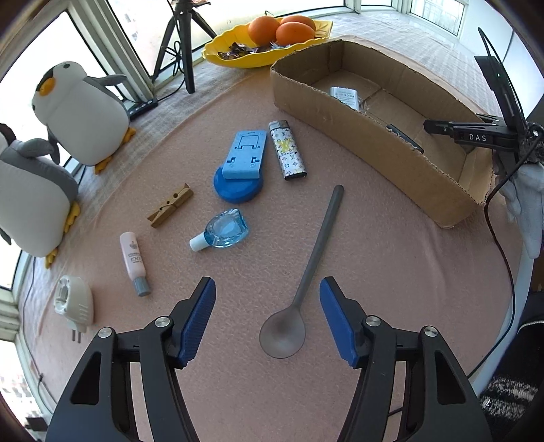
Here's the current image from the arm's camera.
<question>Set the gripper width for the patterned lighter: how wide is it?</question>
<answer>Approximately 23 mm.</answer>
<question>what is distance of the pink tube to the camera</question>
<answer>Approximately 179 mm.</answer>
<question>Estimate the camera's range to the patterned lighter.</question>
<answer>Approximately 205 mm.</answer>
